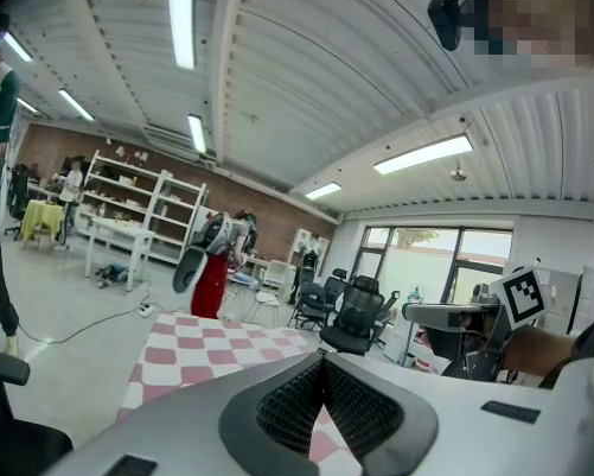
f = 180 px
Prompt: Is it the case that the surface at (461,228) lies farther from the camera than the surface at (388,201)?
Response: no

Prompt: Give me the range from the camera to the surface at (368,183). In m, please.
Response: The camera is 3.28 metres from the surface at (368,183).

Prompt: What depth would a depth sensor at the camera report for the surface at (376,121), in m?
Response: About 1.84 metres from the camera.

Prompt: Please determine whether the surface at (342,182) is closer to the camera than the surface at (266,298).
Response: no

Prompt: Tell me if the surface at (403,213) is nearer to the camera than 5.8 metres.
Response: yes

